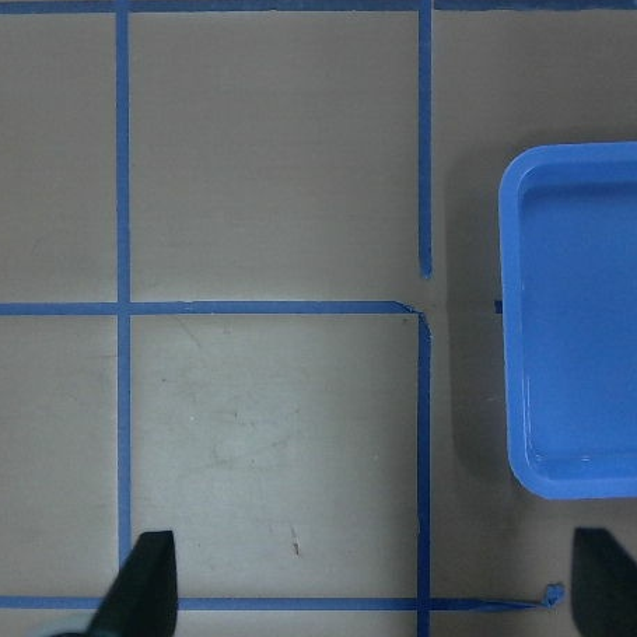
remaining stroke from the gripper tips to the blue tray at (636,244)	36.0 centimeters.
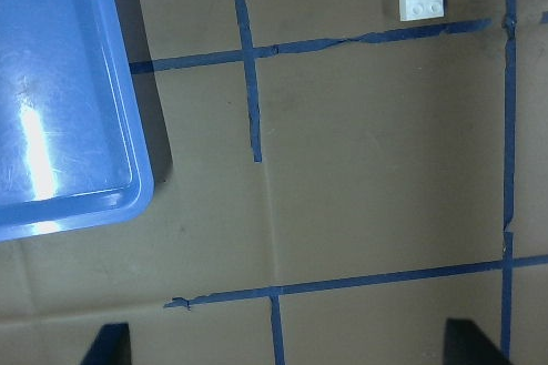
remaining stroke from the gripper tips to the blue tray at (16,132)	32.3 centimeters.
